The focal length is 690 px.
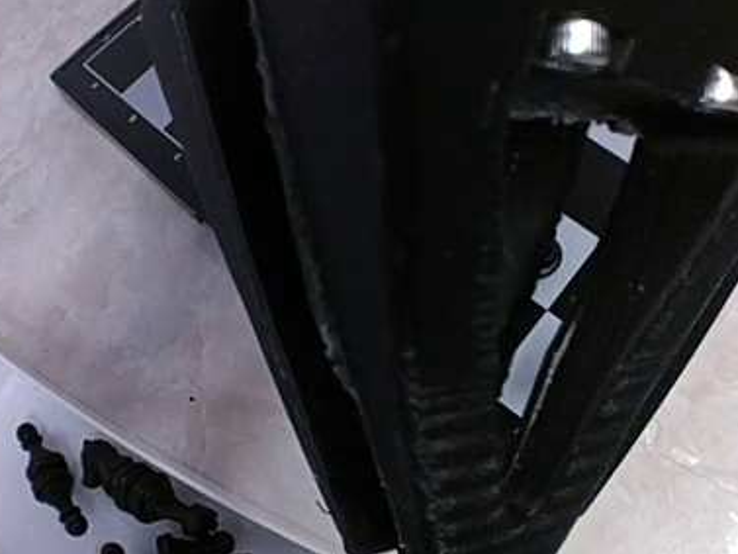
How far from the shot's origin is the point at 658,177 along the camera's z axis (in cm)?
6.1

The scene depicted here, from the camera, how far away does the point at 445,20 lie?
39 mm

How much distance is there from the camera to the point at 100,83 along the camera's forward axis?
278 mm

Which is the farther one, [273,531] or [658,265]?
[273,531]

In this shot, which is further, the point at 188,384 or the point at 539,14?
the point at 188,384

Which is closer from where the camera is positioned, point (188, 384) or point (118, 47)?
point (188, 384)

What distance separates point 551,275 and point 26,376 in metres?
0.20

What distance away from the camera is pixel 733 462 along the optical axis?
0.20 meters

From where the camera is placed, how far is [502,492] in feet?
0.21

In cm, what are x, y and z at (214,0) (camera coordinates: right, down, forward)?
(-1.6, -2.8, 6.6)

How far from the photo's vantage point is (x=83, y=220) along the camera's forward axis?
0.887 feet

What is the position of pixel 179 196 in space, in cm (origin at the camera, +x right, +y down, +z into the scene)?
(-7.3, -3.0, 25.7)

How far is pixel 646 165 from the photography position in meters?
0.06

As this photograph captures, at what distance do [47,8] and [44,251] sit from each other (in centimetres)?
15.1

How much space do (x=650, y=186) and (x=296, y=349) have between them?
4.1cm

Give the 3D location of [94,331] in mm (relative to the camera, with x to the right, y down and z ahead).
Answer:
(-105, 21, 250)

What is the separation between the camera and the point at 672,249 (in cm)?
5.9

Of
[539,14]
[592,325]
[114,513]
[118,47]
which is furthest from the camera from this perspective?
[118,47]

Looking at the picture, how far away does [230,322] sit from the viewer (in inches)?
9.61

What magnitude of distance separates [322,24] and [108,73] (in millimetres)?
269

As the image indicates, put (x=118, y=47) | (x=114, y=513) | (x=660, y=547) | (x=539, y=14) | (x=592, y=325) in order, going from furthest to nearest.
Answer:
(x=118, y=47) > (x=114, y=513) > (x=660, y=547) > (x=592, y=325) > (x=539, y=14)

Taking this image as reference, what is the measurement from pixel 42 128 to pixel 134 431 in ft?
0.50
